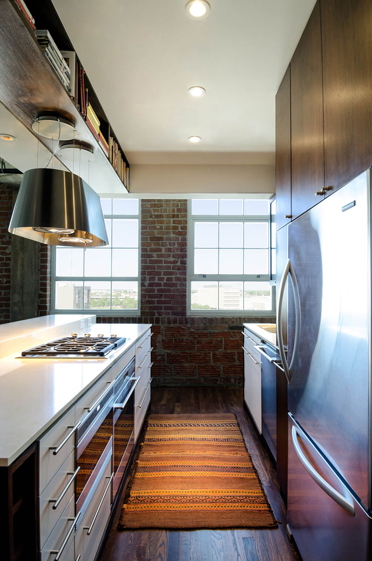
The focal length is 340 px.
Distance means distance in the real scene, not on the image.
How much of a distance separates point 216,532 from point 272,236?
8.15 feet

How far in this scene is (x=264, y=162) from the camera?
12.0 feet

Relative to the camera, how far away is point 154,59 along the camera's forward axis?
2.08m

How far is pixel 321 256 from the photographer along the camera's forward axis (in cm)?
137

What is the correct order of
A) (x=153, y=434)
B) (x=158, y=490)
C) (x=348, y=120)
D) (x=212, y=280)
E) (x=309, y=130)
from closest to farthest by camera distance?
(x=348, y=120) < (x=309, y=130) < (x=158, y=490) < (x=153, y=434) < (x=212, y=280)

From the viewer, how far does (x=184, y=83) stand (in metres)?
2.33

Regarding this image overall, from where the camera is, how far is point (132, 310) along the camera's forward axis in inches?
188

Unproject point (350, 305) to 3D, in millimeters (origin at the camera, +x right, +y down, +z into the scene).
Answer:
(540, 82, 1110)

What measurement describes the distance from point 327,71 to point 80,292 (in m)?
4.18

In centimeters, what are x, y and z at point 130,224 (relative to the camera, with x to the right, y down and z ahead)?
(-80, -81, 487)

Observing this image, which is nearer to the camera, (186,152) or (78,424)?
(78,424)

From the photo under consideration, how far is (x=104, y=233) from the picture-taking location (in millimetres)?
2447

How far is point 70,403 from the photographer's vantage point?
1226mm

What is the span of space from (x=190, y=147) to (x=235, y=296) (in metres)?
2.20

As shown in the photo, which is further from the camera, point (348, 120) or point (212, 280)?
point (212, 280)

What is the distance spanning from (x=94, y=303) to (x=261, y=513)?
11.5 feet

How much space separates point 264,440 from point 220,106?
2.73 meters

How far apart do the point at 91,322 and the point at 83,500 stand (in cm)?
237

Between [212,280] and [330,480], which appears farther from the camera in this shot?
[212,280]

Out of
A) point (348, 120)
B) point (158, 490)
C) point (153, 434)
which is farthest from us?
point (153, 434)

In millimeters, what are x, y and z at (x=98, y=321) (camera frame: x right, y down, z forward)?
(-1233, 572, 4762)

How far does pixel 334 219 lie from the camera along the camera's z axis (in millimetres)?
1257

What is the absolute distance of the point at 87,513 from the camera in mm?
1414
